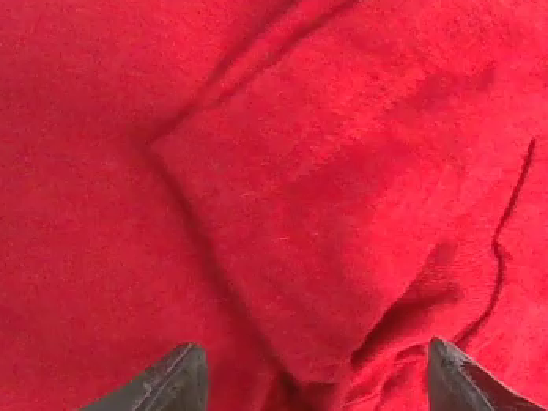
Question: how far in front of the tool tip is the red cloth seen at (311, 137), along the approach
Tell me briefly.
Answer: About 0.047 meters along the axis.

